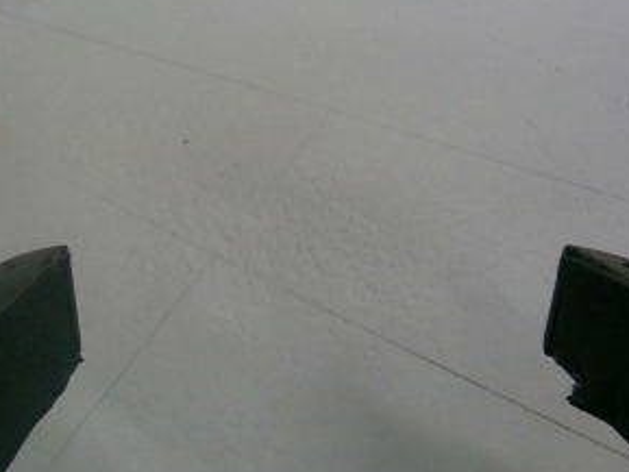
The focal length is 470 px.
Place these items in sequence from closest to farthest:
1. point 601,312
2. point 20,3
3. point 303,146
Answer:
point 601,312 < point 303,146 < point 20,3

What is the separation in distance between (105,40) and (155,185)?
0.132 m

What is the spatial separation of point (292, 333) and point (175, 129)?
0.399ft

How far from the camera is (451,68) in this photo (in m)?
0.245

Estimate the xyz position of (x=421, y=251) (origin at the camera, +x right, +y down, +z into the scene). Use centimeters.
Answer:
(3.9, 0.6, 18.2)

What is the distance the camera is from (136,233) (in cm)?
18.8

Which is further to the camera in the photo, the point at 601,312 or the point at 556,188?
the point at 556,188

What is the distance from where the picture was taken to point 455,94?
9.19 inches

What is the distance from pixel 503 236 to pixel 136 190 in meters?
0.152

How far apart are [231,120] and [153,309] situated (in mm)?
104

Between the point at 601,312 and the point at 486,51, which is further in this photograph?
the point at 486,51

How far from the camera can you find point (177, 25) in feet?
0.918

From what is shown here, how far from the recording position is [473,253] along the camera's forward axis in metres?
0.182

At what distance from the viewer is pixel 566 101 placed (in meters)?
0.228

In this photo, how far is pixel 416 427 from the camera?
14.6 cm

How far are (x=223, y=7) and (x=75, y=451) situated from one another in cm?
25.8

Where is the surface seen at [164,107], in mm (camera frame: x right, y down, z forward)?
(-77, -66, 235)

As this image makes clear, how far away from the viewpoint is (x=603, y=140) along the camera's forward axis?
21.3 centimetres

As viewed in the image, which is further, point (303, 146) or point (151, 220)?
point (303, 146)

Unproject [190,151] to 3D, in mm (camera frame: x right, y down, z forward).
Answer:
(-58, -40, 215)

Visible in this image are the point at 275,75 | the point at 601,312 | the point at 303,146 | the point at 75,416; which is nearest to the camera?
the point at 601,312

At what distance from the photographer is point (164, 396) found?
0.495 ft

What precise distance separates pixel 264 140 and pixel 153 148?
53 mm
